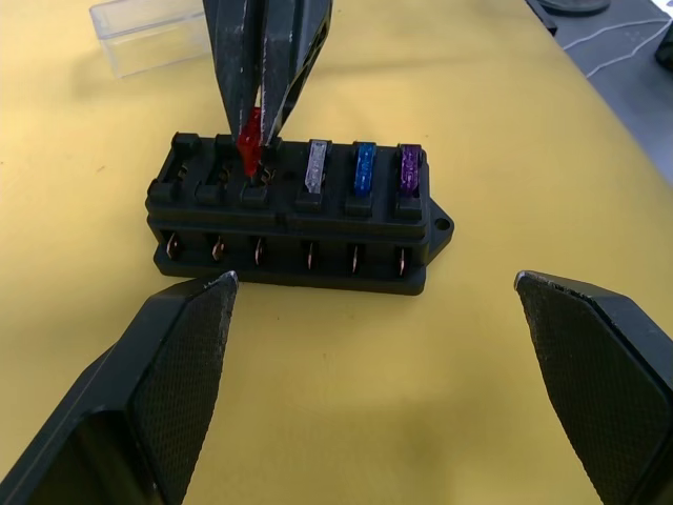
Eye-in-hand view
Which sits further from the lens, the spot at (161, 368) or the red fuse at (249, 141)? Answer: Depth comparison of the red fuse at (249, 141) and the spot at (161, 368): the farther is the red fuse at (249, 141).
